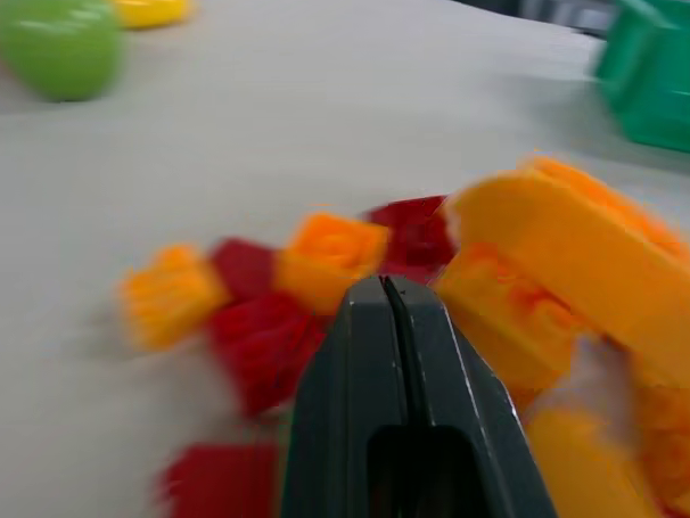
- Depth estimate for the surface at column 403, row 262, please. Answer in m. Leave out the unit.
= 0.15
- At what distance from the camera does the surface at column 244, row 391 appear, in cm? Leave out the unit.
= 13
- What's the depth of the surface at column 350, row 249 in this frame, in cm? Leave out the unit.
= 14
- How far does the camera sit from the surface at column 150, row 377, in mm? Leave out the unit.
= 147
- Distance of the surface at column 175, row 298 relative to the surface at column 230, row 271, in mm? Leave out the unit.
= 20
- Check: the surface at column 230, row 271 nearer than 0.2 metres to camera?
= yes
